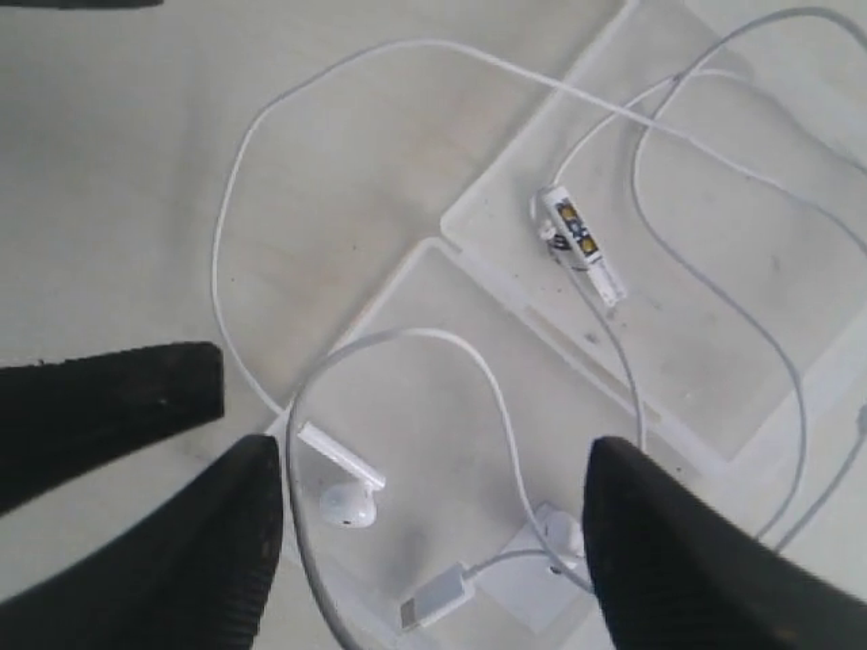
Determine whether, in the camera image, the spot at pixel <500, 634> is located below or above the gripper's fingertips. below
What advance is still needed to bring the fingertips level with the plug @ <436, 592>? 43 mm
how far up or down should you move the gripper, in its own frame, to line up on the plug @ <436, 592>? down: 66 mm
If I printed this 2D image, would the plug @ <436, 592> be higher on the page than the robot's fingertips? no
